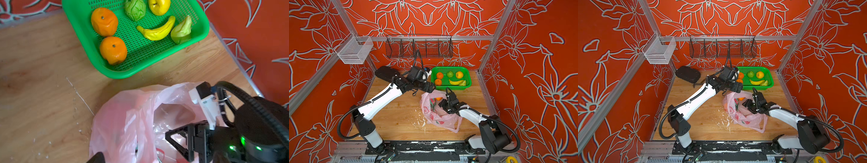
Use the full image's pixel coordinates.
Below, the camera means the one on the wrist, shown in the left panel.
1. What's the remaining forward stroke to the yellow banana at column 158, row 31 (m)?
0.387 m
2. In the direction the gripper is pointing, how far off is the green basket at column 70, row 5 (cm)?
28.8 cm
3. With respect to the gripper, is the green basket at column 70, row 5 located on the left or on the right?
left
